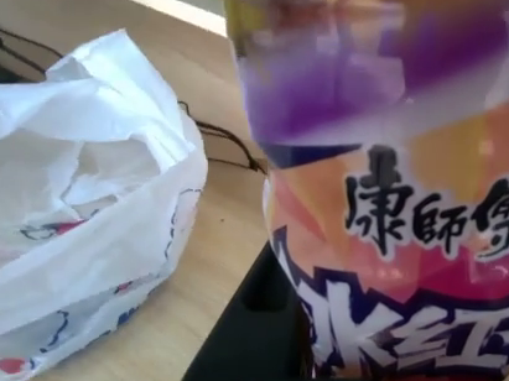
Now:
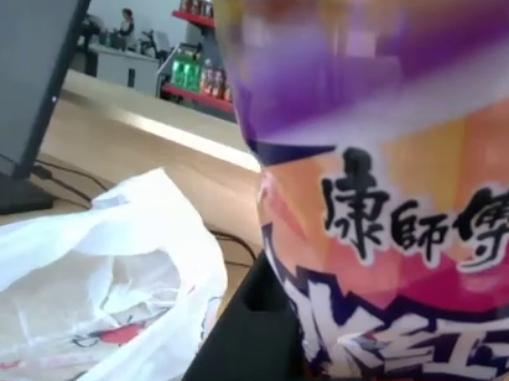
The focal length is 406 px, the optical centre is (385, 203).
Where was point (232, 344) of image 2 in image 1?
on the gripper
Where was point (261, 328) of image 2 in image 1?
on the gripper
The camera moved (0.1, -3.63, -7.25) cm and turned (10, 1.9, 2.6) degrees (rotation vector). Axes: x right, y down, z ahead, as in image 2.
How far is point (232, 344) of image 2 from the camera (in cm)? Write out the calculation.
Match in image 1: it moves with the camera, so can't triangulate
Depth by eye ≈ 7.3 cm
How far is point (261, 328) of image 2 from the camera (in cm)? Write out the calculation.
Match in image 1: it moves with the camera, so can't triangulate
Depth by eye ≈ 7.6 cm
